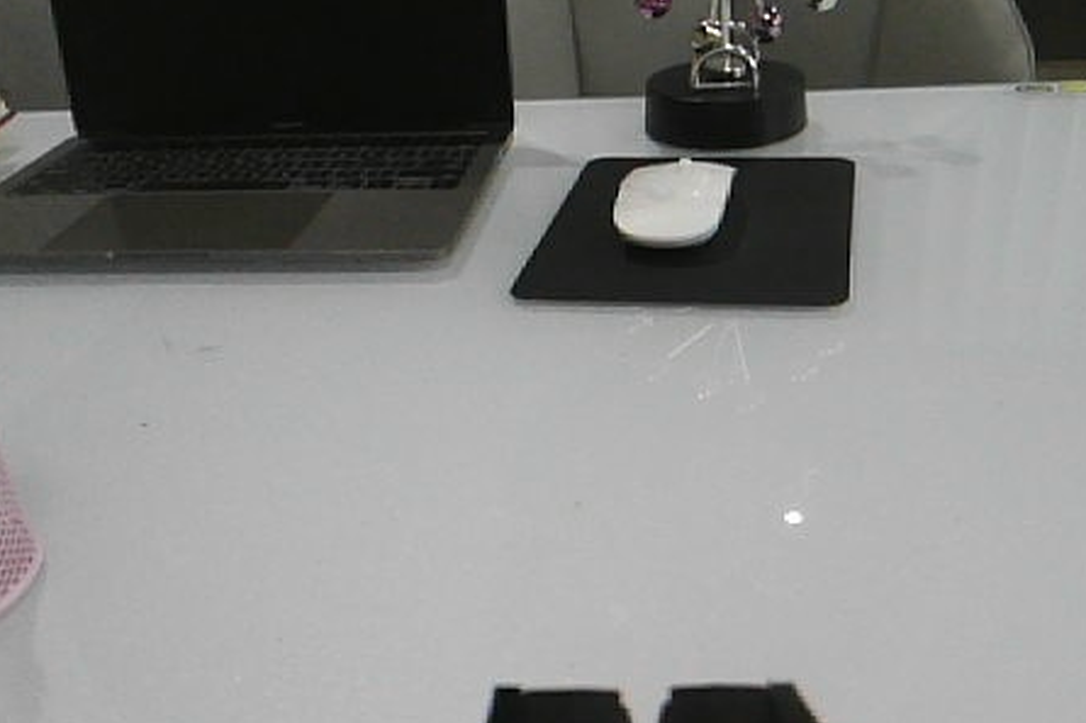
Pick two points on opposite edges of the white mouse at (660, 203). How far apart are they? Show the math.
Actual span ≈ 5.7 cm
Edges: (614, 203), (724, 203)
Apparent span = 724 − 614 = 110 px
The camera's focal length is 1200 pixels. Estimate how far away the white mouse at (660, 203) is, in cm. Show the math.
Distance = focal length × actual span / apparent span = 1200 × 5.7 / 110 = 62.2 cm
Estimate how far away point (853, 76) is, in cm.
98.4
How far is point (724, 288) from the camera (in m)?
0.578
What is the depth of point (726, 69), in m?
0.766
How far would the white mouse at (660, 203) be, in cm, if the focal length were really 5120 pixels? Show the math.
Distance = focal length × actual span / apparent span = 5120 × 5.7 / 110 = 265.3 cm
